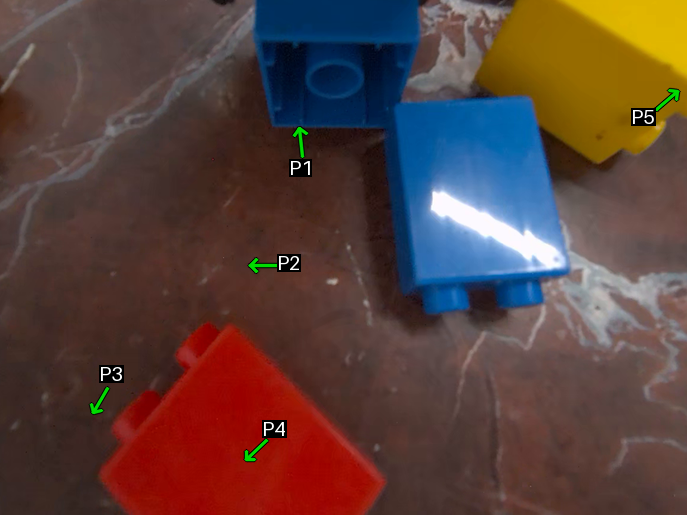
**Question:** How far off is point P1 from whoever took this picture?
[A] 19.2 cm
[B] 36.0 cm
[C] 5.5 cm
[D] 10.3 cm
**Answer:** D

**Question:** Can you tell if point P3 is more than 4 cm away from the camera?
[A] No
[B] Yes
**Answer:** B

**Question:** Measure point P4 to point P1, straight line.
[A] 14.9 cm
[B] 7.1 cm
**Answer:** B

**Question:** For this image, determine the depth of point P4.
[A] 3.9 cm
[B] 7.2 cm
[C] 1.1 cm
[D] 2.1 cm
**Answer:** B

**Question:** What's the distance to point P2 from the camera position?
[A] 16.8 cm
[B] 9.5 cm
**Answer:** B

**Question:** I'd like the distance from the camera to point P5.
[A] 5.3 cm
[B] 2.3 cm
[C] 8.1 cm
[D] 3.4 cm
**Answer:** C

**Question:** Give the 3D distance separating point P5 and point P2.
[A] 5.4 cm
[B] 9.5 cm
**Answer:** B

